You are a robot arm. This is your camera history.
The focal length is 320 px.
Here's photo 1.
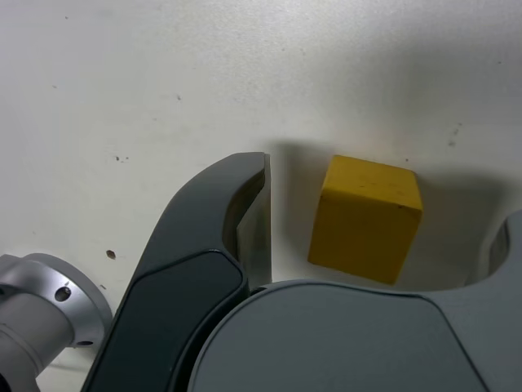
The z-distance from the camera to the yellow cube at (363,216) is 12.2 centimeters.
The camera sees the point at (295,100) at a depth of 15.1 centimeters.
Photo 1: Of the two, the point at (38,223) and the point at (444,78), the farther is the point at (38,223).
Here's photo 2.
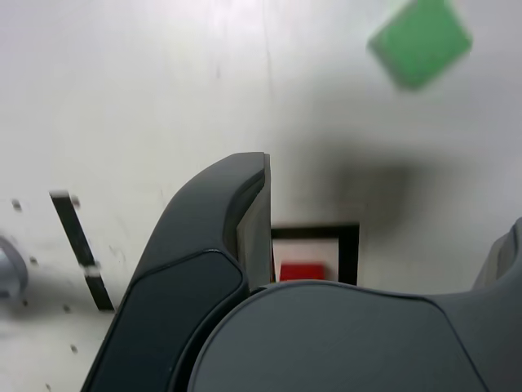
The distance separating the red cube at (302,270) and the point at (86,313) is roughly 26.1 centimeters.
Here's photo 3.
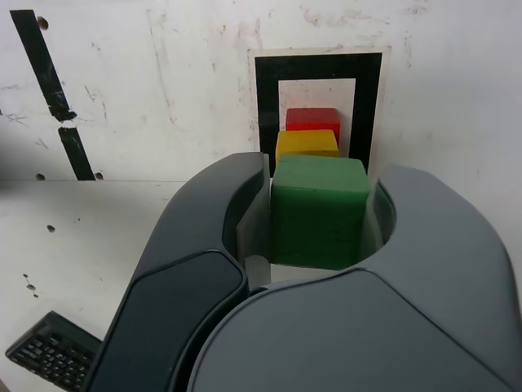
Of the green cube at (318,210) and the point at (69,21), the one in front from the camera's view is the green cube at (318,210).
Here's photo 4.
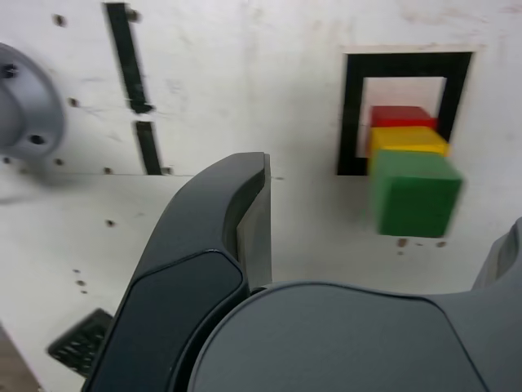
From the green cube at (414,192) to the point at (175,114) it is 20.8 centimeters.
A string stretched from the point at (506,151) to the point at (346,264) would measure 18.0 centimeters.
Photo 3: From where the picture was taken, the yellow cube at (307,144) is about 21.4 centimeters away.
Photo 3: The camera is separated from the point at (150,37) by 24.6 centimeters.
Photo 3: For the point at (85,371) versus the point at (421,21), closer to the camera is the point at (421,21).
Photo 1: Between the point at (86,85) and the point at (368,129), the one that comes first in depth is the point at (368,129).
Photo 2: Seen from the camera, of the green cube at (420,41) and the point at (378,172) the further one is the point at (378,172).
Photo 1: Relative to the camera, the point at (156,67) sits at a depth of 16.5 centimeters.
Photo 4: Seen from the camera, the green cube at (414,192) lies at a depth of 17.3 centimeters.
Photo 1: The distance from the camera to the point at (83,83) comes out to 18.3 centimeters.
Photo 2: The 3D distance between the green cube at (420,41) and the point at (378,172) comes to 9.9 centimeters.
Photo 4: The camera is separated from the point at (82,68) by 27.3 centimeters.
